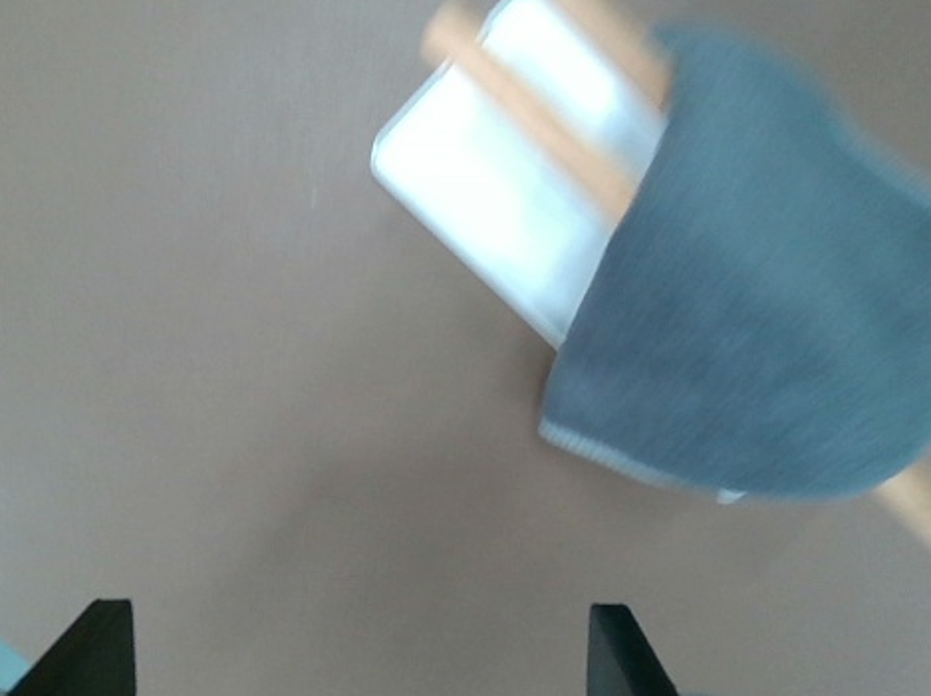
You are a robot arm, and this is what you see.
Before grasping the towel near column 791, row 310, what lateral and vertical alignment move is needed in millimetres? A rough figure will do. Move the gripper 121 millimeters right and 62 millimeters up.
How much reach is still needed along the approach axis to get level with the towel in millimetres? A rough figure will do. Looks like 68 millimeters.
